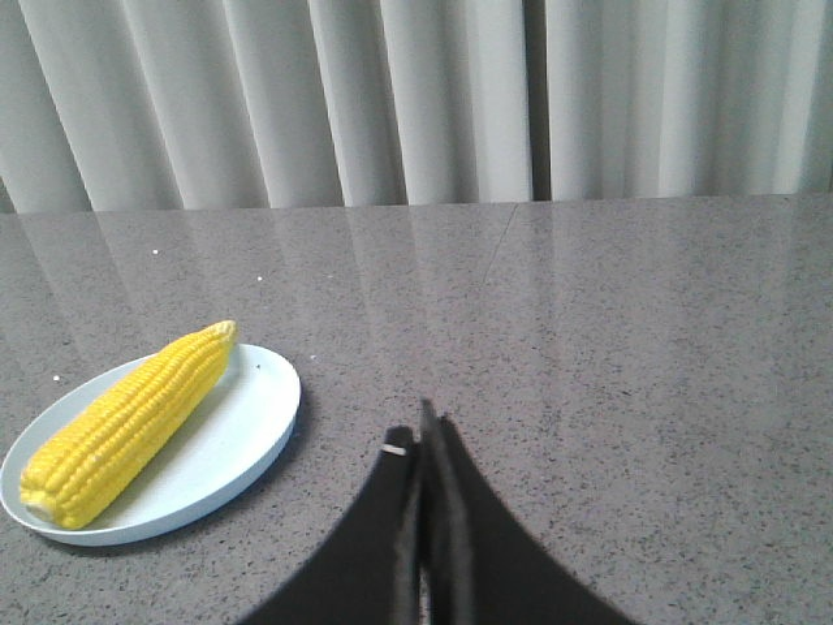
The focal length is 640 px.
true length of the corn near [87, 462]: 184 mm
